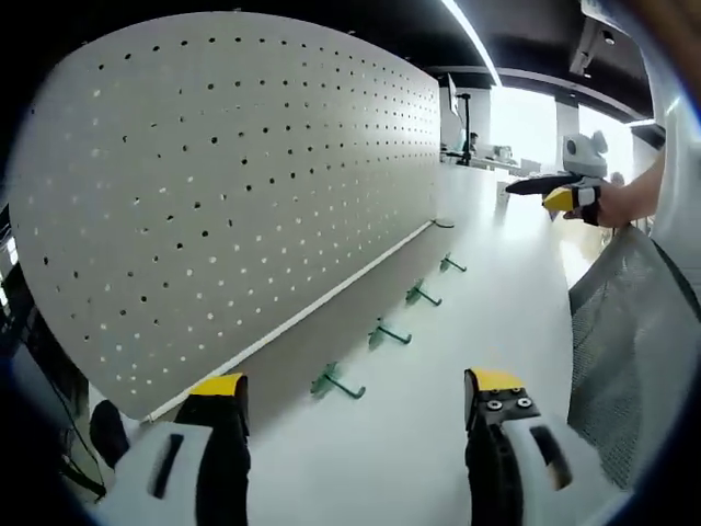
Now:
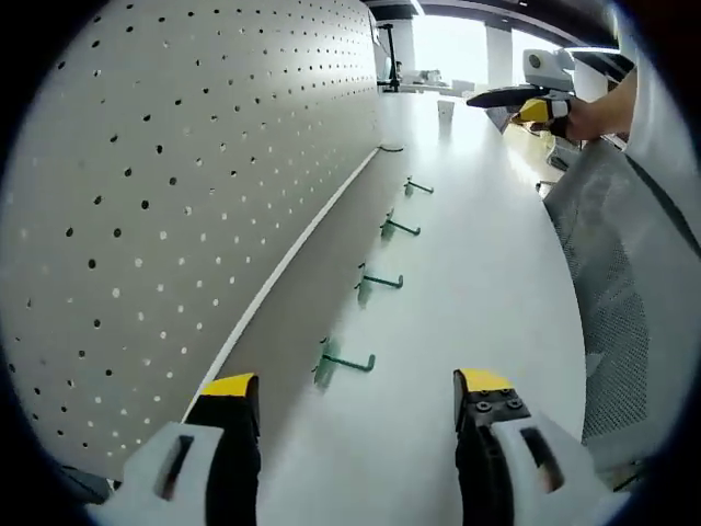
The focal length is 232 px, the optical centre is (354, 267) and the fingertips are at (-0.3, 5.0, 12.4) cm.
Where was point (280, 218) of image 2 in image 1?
[327, 265]
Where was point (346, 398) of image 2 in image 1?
[333, 413]
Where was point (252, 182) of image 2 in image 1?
[312, 230]
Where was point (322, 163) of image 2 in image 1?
[374, 227]
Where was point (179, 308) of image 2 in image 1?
[209, 315]
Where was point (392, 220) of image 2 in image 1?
[419, 289]
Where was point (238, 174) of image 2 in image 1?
[302, 220]
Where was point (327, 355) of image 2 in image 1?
[329, 376]
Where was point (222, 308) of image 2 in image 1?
[243, 328]
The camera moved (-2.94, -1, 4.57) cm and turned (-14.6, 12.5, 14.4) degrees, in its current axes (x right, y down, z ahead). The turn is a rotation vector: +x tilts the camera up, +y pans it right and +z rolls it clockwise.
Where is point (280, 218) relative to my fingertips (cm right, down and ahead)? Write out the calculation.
In image 1: (327, 265)
Lens distortion: too large to triangulate
Estimated depth ≈ 23.7 cm
Right of the camera ≈ -7.9 cm
Down from the camera ≈ -5.3 cm
From the fingertips = (right, down, depth) - fingertips = (-7.9, -5.3, 23.7) - (-0.3, 5.0, 12.4) = (-7.6, -10.3, 11.3) cm
Is that point where the fingertips would close? no
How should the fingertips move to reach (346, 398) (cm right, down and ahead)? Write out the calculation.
In image 1: (333, 413)
Lens distortion: too large to triangulate
Estimated depth ≈ 16.0 cm
Right of the camera ≈ -0.6 cm
Down from the camera ≈ 10.1 cm
From the fingertips = (right, down, depth) - fingertips = (-0.6, 10.1, 16.0) - (-0.3, 5.0, 12.4) = (-0.3, 5.1, 3.6) cm
Is that point where the fingertips would close? no
